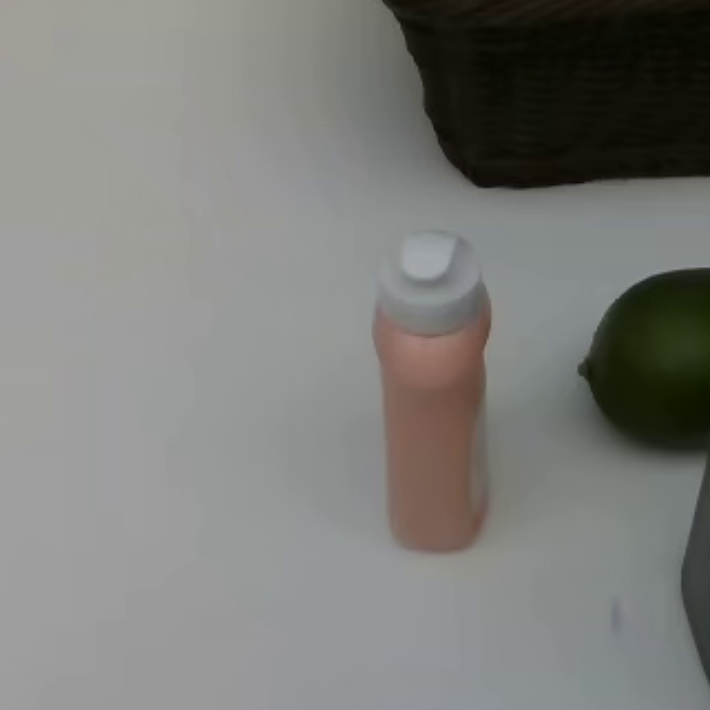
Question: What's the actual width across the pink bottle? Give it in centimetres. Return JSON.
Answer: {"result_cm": 3.0}

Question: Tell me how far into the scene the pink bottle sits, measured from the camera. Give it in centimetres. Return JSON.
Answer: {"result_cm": 38.1}

